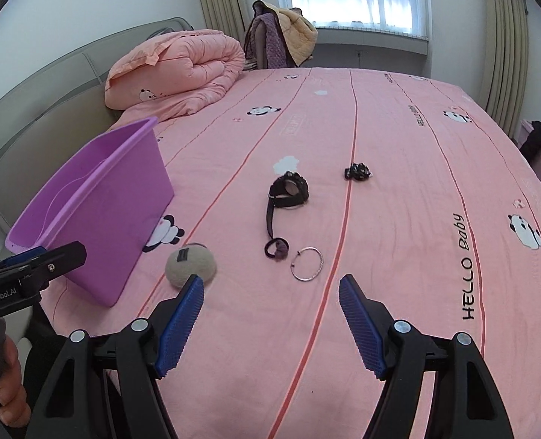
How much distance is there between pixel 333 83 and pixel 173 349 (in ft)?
3.879

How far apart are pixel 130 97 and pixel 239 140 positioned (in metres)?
0.779

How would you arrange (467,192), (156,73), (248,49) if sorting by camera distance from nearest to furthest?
(467,192)
(156,73)
(248,49)

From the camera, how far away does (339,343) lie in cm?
23.4

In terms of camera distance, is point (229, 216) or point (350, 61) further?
point (350, 61)

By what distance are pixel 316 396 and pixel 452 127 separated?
33.02 inches

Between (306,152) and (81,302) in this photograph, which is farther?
(306,152)

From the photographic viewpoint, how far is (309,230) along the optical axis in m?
0.363

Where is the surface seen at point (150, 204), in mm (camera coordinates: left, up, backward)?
(236, 31, -410)

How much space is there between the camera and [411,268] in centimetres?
27.9

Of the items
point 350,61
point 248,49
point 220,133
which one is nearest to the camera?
point 220,133

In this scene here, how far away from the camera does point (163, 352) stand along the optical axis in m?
0.064

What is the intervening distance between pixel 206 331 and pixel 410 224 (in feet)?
1.144

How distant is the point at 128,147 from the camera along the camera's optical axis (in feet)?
1.020

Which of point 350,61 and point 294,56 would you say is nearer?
point 294,56

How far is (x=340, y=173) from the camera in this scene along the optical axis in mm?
458

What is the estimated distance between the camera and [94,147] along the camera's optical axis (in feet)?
1.437

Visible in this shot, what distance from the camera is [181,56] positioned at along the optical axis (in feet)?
2.527

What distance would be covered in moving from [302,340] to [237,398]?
0.107 meters

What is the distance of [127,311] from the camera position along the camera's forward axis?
29.9cm

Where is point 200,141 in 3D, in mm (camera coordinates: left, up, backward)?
(222, 248, -682)

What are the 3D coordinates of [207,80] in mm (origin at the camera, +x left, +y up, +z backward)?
(315, 700, -978)

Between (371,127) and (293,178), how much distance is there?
1.213 feet
